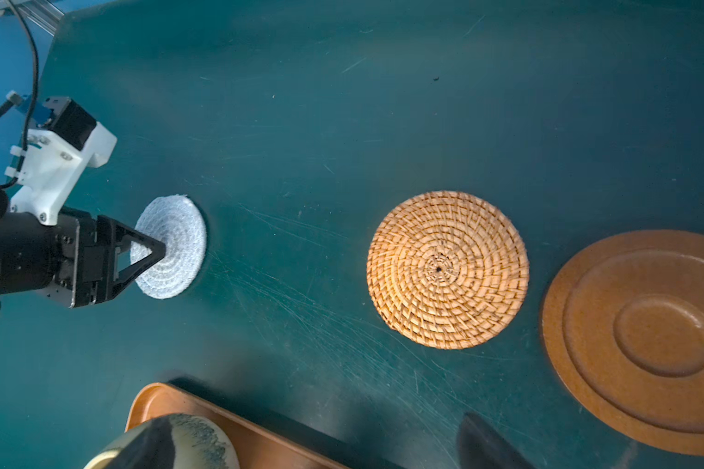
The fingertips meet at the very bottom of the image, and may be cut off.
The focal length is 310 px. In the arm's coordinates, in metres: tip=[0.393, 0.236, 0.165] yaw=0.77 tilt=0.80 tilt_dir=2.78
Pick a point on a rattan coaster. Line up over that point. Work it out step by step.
Rattan coaster: at (446, 252)
Going straight down, the gripper lands at: (387, 376)
Gap right in the picture ≈ 0.048 m
Gap up in the picture ≈ 0.082 m
Picture right, in the arm's axes = (cos(yaw), sin(yaw)) = (cos(0.77), sin(0.77)) = (0.718, 0.696)
Picture up, in the arm's axes = (-sin(yaw), cos(yaw)) = (-0.696, 0.718)
Move = gap right · picture right + gap up · picture up = 0.048 · (0.718, 0.696) + 0.082 · (-0.696, 0.718) = (-0.023, 0.092) m
Target = tip + move = (0.393, 0.236) + (-0.023, 0.092) = (0.370, 0.328) m
Length of the move = √((-0.023)² + 0.092²) = 0.095 m
Lined up to begin with (within 0.02 m)? 0.095 ≥ 0.02, so no
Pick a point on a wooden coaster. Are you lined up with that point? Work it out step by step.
Wooden coaster: at (646, 303)
Going straight down, the gripper lands at: (387, 376)
Gap right in the picture ≈ 0.148 m
Gap up in the picture ≈ 0.043 m
Picture right, in the arm's axes = (cos(yaw), sin(yaw)) = (cos(0.77), sin(0.77)) = (0.718, 0.696)
Picture up, in the arm's axes = (-sin(yaw), cos(yaw)) = (-0.696, 0.718)
Move = gap right · picture right + gap up · picture up = 0.148 · (0.718, 0.696) + 0.043 · (-0.696, 0.718) = (0.076, 0.134) m
Target = tip + move = (0.393, 0.236) + (0.076, 0.134) = (0.469, 0.370) m
Length of the move = √(0.076² + 0.134²) = 0.154 m
Lined up (within 0.02 m)? 0.154 ≥ 0.02, so no
